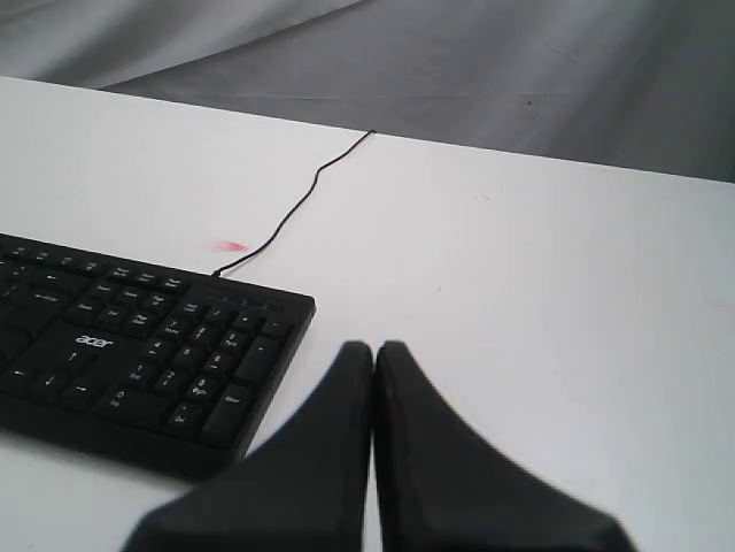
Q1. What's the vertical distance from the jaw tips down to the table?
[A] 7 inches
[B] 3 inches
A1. A

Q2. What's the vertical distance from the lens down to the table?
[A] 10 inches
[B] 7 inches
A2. A

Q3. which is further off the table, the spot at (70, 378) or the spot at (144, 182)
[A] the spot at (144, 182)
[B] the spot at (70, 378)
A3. B

